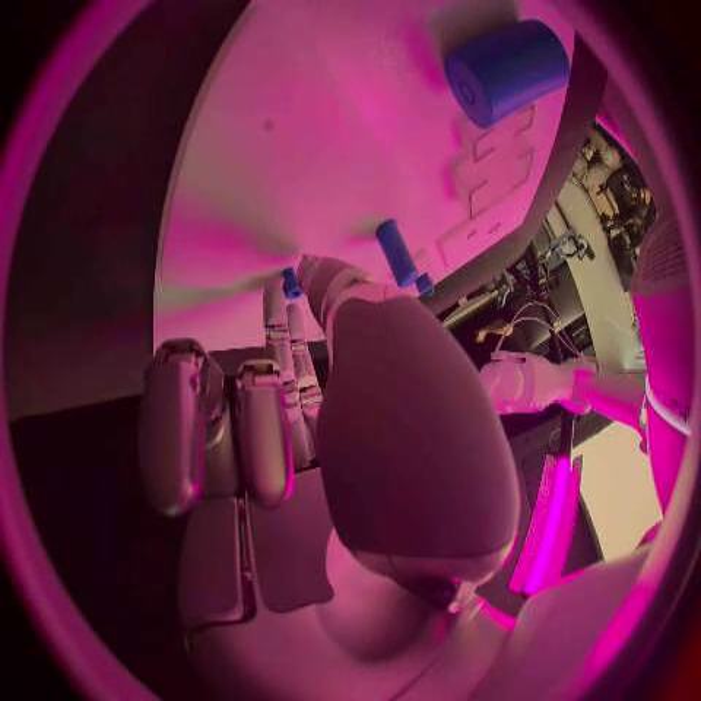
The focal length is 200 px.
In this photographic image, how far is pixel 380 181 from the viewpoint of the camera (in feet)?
0.34

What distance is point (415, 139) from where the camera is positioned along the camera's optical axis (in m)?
0.08

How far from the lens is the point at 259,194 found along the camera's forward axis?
80mm

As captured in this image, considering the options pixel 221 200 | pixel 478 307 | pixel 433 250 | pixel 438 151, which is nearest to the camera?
pixel 221 200

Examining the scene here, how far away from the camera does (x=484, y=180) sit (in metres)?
0.10

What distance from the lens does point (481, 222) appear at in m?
0.17

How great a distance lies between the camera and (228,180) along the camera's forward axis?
0.07m

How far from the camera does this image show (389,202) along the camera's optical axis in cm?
12.2

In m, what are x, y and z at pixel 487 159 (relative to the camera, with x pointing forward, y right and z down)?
(0.090, 0.098, -0.105)

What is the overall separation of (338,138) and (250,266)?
0.274ft

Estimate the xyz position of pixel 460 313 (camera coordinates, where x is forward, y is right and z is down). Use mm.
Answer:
(1516, 1000, -257)

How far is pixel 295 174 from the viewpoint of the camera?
0.263 feet

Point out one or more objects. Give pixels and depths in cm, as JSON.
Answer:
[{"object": "small blue peg", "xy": [291, 282], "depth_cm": 12.3}]

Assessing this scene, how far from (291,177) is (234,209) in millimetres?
31

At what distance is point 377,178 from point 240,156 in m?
0.08

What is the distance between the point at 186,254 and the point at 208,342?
0.355ft

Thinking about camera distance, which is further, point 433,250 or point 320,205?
point 433,250

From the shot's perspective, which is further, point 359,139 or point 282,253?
point 282,253
